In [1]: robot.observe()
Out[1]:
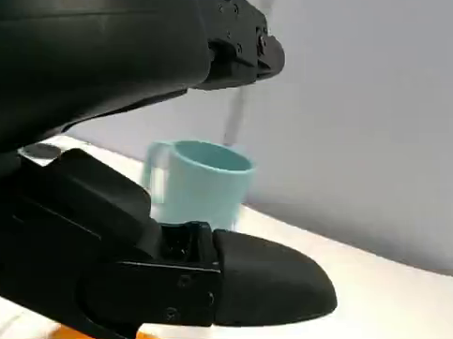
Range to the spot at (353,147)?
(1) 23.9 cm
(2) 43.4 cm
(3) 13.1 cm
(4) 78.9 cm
(2)
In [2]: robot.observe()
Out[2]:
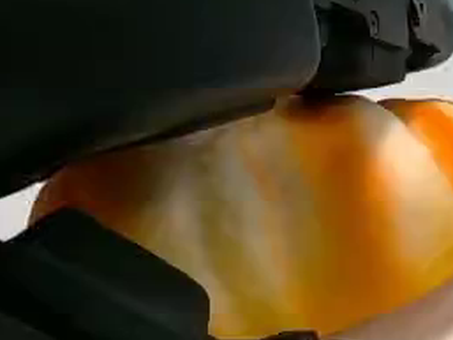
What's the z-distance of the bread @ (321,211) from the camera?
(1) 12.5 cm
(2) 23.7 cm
(1)
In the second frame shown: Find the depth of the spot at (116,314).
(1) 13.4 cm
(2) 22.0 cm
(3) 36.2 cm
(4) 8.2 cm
(4)
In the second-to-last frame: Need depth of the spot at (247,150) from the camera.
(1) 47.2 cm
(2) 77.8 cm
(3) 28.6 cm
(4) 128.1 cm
(1)
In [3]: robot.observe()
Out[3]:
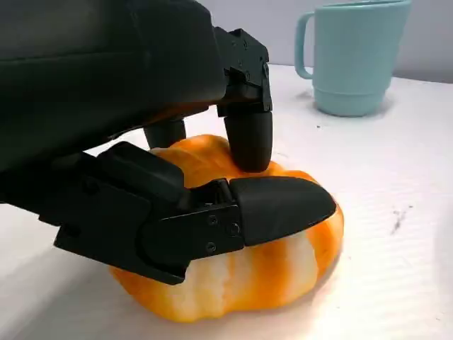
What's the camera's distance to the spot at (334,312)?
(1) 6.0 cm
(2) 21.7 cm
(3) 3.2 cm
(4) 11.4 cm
(4)
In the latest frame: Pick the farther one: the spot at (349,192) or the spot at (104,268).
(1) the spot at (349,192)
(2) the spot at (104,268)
(1)
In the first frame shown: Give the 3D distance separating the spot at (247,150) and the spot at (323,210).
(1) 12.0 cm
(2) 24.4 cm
(1)
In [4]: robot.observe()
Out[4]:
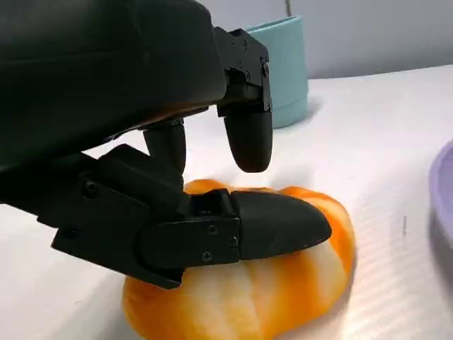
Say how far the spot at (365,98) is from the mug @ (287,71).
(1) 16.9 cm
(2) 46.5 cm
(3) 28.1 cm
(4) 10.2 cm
(4)
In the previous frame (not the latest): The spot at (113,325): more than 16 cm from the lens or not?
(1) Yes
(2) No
(2)
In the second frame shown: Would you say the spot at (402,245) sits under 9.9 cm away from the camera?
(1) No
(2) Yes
(1)
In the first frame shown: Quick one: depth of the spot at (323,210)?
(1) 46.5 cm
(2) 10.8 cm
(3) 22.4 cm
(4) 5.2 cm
(1)
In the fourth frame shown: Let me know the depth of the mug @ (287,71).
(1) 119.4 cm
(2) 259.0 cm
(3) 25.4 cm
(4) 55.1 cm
(3)
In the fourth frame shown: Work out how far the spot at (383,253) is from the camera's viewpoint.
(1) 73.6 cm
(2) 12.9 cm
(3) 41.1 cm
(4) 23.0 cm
(2)
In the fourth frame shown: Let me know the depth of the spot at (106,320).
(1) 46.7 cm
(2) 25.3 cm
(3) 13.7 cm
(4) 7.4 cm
(3)
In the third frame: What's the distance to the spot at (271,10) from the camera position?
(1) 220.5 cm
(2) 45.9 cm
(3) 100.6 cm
(2)
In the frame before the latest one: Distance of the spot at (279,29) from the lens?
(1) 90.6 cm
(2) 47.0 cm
(2)
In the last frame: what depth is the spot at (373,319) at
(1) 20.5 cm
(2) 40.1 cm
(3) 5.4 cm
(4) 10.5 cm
(4)
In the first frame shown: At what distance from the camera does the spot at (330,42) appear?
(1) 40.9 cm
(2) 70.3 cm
(1)
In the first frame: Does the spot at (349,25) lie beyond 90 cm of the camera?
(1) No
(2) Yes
(1)
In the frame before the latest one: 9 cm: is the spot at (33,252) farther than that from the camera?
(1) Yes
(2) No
(1)
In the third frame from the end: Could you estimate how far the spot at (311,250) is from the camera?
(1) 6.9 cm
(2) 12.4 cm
(2)
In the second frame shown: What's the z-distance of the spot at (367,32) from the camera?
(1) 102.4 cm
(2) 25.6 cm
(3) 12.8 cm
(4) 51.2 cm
(3)
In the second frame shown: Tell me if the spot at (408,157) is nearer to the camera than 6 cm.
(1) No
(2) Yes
(1)
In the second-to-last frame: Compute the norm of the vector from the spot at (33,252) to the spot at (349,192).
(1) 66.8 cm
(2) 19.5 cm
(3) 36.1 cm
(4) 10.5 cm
(2)
